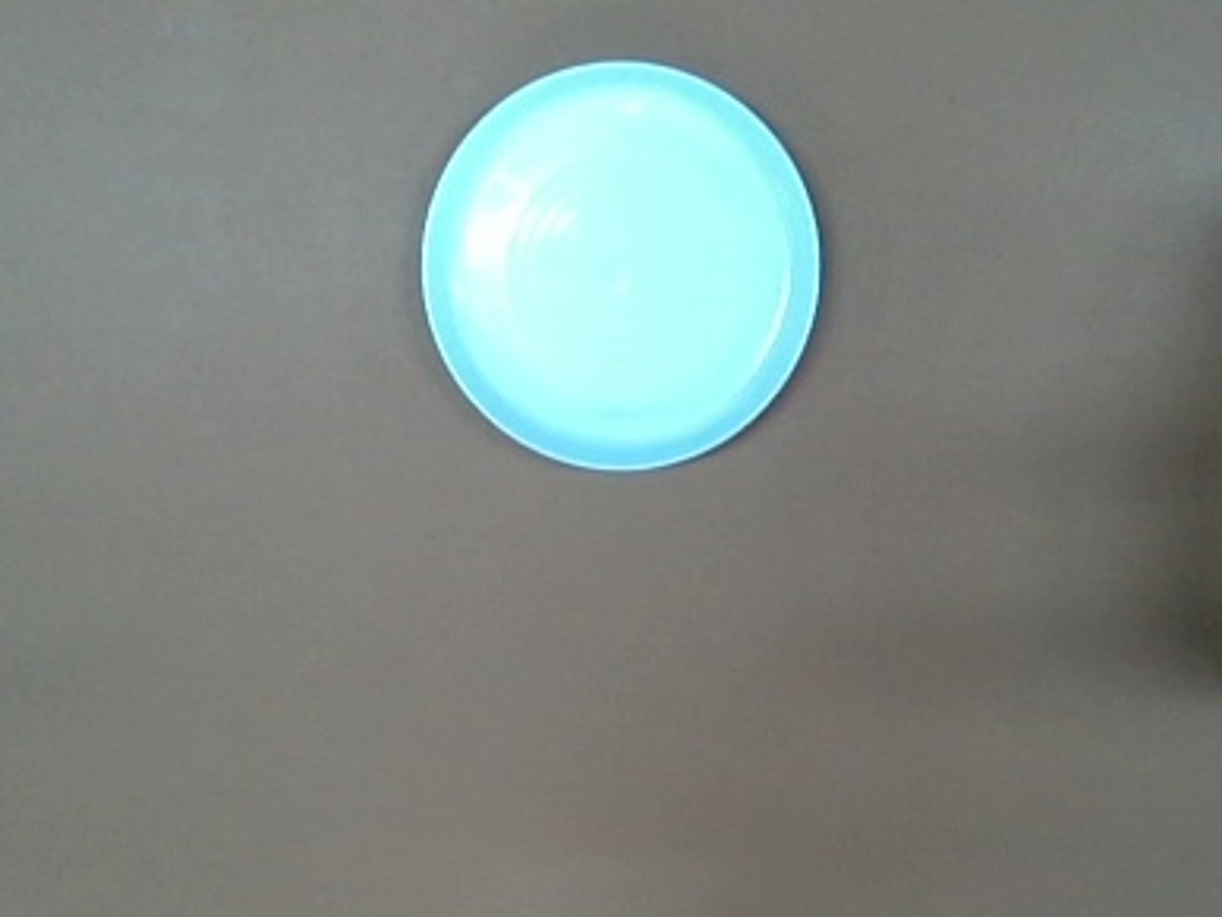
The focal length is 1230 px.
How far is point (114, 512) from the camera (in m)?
0.62
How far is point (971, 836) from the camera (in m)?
0.64
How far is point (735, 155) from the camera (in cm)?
56.1
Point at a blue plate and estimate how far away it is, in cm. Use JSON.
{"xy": [625, 263], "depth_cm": 57.8}
